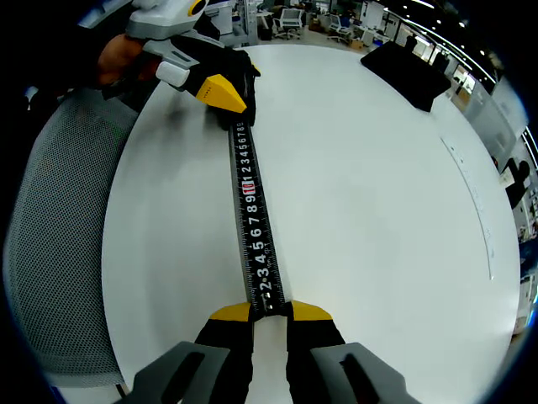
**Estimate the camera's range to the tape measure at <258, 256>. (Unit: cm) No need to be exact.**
12 cm

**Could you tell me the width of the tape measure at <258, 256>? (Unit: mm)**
23 mm

